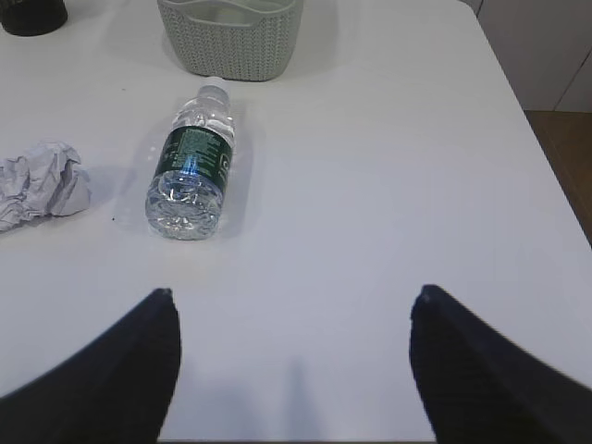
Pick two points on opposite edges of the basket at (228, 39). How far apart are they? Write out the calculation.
True size ≈ 13.7 cm
Edges: (170, 40), (295, 40)
Apparent size = 295 − 170 = 125 px
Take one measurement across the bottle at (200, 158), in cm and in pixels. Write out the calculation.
True size ≈ 5.7 cm
Edges: (162, 150), (230, 165)
Apparent size = √((230 − 162)² + (165 − 150)²) = 70 px
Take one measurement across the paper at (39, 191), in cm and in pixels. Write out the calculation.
True size ≈ 5.4 cm
Edges: (29, 150), (45, 214)
Apparent size = √((45 − 29)² + (214 − 150)²) = 66 px
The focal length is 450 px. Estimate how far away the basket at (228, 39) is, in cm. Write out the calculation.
Depth = focal length × true size ÷ apparent size = 450 × 13.7 ÷ 125 = 49.3 cm
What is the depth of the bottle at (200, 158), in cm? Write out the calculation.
Depth = focal length × true size ÷ apparent size = 450 × 5.7 ÷ 70 = 36.6 cm
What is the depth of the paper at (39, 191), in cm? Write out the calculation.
Depth = focal length × true size ÷ apparent size = 450 × 5.4 ÷ 66 = 36.8 cm
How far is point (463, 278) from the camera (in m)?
0.38
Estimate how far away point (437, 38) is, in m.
0.60
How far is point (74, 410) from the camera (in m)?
0.07
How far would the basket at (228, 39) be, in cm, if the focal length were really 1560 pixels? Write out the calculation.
Depth = focal length × true size ÷ apparent size = 1560 × 13.7 ÷ 125 = 171.0 cm
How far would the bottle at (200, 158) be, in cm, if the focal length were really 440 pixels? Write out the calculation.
Depth = focal length × true size ÷ apparent size = 440 × 5.7 ÷ 70 = 35.8 cm
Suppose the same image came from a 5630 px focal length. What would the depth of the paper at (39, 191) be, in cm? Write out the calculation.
Depth = focal length × true size ÷ apparent size = 5630 × 5.4 ÷ 66 = 460.6 cm
